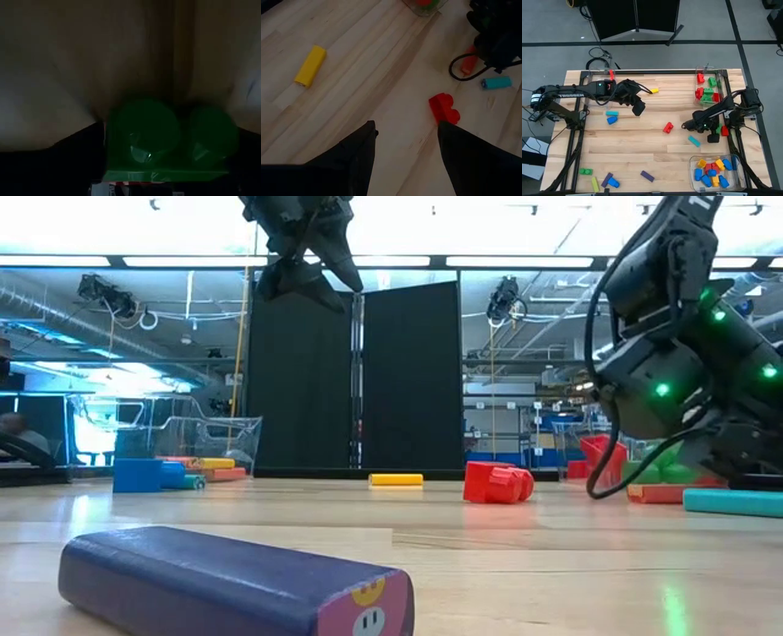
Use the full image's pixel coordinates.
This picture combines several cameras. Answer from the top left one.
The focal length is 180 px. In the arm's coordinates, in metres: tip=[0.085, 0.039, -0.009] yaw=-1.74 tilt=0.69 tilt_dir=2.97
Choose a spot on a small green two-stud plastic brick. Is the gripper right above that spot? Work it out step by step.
Small green two-stud plastic brick: pixel (168, 138)
Spot straight below the gripper: (162, 123)
Offset right in the picture ≈ -0.002 m
Offset up in the picture ≈ 0.039 m (measured in the arm's xy plane; from this camera angle, the point appears below the landing spot)
Picture right, in the arm's axes = (cos(yaw), sin(yaw)) = (cos(-1.74), sin(-1.74)) = (-0.168, -0.986)
Picture up, in the arm's axes = (-sin(yaw), cos(yaw)) = (0.986, -0.168)
Move = offset right * picture right + offset up * picture up = -0.002 * (-0.168, -0.986) + 0.039 * (0.986, -0.168) = (0.039, -0.005) m
New position = tip + move = (0.085, 0.039) + (0.039, -0.005) = (0.124, 0.034) m
Distance to move = sqrt(0.039^2 + (-0.005)^2) = 0.039 m
Lined up (within 0.02 m)? 0.039 >= 0.02, so no
